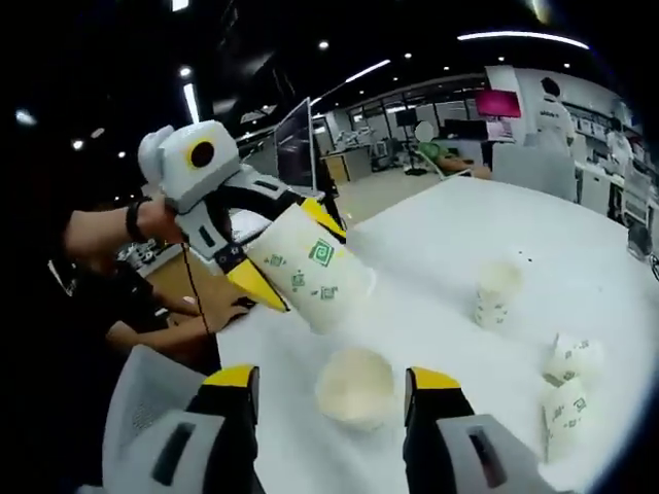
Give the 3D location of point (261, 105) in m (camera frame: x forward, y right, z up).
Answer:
(3.582, -1.517, 3.419)

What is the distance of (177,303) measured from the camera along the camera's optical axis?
810 mm

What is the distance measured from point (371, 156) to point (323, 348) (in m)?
5.078

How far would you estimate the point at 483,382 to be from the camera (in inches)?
7.46

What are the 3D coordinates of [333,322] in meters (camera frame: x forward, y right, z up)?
(0.151, 0.001, -0.043)

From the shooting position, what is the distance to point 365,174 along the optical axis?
15.033 ft

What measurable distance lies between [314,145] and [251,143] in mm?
5088

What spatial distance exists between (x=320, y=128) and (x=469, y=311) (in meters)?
6.023

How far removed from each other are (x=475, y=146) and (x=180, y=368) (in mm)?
4290

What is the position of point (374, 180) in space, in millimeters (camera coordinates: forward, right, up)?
(4120, 878, 1685)

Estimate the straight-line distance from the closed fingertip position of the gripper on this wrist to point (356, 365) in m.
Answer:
0.069

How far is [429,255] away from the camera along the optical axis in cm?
44.3

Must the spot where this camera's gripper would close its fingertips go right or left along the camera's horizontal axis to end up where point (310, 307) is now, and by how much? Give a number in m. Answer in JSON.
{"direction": "left", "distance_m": 0.026}

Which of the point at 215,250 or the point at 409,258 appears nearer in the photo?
the point at 215,250

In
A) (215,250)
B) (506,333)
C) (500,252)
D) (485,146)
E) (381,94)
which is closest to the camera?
(215,250)

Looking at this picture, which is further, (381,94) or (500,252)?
(381,94)

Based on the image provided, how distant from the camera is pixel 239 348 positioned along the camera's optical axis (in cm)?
36.7

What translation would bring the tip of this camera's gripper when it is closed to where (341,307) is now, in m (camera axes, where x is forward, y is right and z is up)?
(0.021, -0.004, 0.025)

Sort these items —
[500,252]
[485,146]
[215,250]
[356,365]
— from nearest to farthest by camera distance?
[215,250] < [356,365] < [500,252] < [485,146]

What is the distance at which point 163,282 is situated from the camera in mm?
1441

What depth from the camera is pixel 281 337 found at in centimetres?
36.9

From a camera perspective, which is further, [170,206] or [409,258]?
[409,258]

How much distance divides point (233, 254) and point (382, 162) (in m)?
5.194

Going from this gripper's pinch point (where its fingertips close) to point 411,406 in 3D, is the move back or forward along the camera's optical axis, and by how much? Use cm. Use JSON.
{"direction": "back", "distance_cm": 5.3}

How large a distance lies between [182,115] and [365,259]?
4.013 metres

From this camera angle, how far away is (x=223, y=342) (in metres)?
0.392

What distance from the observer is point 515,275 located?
0.695 feet
